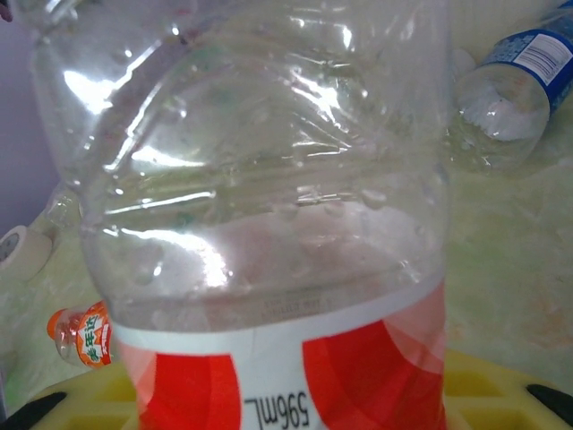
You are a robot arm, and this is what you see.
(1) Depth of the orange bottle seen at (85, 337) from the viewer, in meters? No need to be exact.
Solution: The orange bottle seen at (85, 337) sits about 0.26 m away.
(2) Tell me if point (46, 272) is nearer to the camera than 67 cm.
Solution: Yes.
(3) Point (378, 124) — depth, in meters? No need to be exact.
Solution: It's about 0.20 m away.
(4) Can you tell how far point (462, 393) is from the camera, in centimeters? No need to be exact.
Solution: Approximately 7 cm.
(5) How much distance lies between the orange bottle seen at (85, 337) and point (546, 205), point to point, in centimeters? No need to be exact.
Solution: roughly 33 cm
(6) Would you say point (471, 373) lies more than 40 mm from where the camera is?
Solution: Yes.
